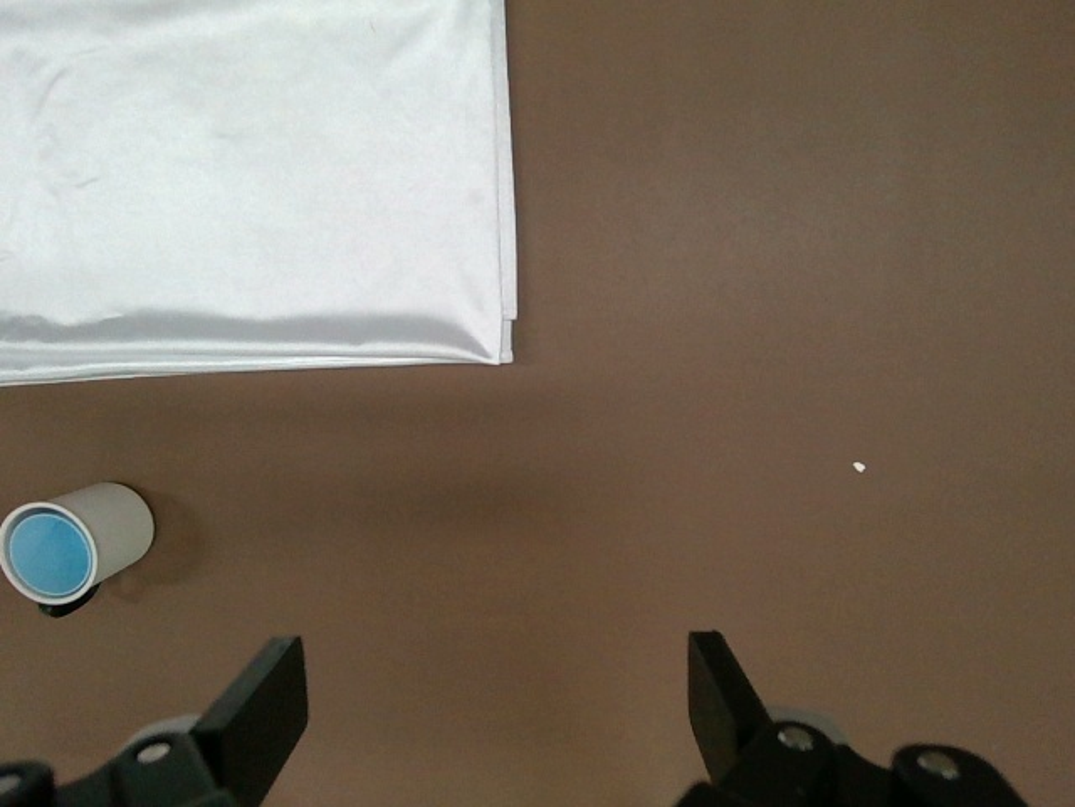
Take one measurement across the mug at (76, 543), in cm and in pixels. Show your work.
Actual size: about 8.8 cm
Edges: (64, 497), (90, 591)
Size in the image = sqrt((90 - 64)^2 + (591 - 497)^2) = 98 px
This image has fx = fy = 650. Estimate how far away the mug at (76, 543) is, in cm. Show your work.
Distance from the camera = focal length * actual size / size in the image = 650 * 8.8 / 98 = 58.4 cm
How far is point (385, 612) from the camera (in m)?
0.636
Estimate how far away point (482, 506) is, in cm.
61.1
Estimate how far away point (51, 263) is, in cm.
61.4
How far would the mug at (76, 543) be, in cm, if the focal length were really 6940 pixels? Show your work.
Distance from the camera = focal length * actual size / size in the image = 6940 * 8.8 / 98 = 623.2 cm
